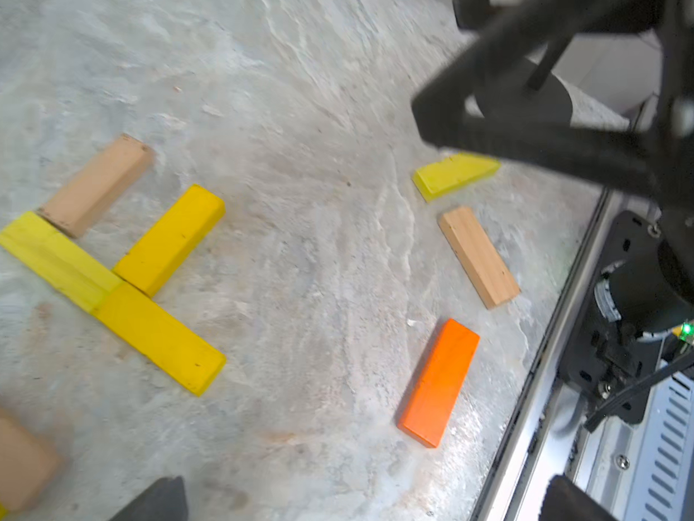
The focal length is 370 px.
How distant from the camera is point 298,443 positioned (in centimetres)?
25.3

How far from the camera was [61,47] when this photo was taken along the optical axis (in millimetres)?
371

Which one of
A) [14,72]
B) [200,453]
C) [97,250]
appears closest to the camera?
[200,453]

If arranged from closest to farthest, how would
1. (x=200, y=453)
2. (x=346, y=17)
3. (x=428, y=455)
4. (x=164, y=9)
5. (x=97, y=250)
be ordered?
(x=200, y=453)
(x=428, y=455)
(x=97, y=250)
(x=164, y=9)
(x=346, y=17)

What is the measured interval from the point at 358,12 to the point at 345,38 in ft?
0.177

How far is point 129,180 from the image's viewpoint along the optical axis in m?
0.312

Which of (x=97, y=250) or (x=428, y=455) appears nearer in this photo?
(x=428, y=455)

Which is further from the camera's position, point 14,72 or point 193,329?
point 14,72

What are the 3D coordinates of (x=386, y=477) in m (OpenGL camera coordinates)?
(0.028, -0.140, -0.253)

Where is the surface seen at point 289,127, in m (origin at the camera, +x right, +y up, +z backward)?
(-0.056, 0.121, -0.374)

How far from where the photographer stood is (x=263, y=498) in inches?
9.30

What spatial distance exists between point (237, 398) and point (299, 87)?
293 millimetres

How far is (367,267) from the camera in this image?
1.044 feet

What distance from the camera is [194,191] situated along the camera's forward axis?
1.007ft

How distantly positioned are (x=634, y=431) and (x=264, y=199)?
1.164ft

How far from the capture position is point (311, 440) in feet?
0.837

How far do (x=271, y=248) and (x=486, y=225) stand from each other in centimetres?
20.5

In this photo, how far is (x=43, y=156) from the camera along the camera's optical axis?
1.046 ft

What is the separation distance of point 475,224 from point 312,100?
0.203m

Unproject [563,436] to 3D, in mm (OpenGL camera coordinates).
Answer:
(170, -130, -281)

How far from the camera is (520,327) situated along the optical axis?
1.048ft

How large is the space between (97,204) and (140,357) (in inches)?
4.63
